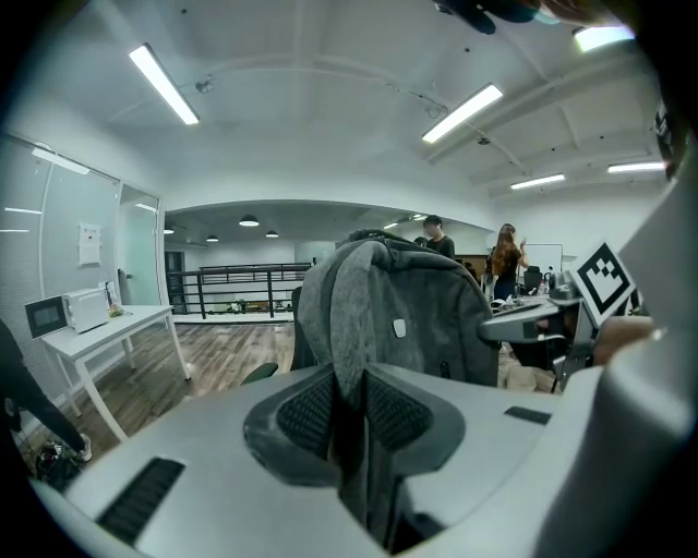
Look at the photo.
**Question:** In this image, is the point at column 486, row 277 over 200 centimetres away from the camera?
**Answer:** yes

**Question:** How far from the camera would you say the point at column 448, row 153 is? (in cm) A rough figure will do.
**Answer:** ~275 centimetres

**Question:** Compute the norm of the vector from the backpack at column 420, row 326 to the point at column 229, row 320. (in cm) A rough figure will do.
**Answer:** ~366 centimetres

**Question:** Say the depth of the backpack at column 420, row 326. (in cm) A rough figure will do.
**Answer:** ~19 centimetres

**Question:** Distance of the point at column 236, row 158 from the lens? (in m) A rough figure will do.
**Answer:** ~2.39 metres

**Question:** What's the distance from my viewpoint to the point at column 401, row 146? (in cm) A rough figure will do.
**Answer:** ~309 centimetres

